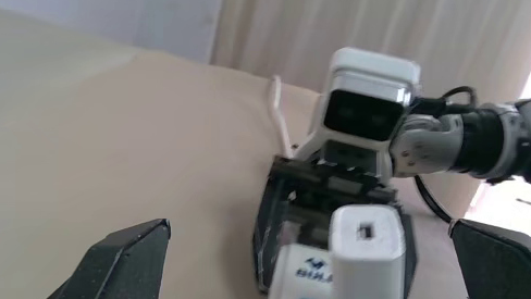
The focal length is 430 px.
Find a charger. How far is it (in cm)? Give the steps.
Position in the image: (365, 287)
Edges: (332, 289), (403, 289)
Size in the image = 403 - 332 = 71 px
Physical size ≈ 2.4 cm
Distance from the camera = focal length · physical size / size in the image = 430 · 2.4 / 71 = 14.5 cm
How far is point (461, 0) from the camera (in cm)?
122.6
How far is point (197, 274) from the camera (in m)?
0.24
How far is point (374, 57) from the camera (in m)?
0.24
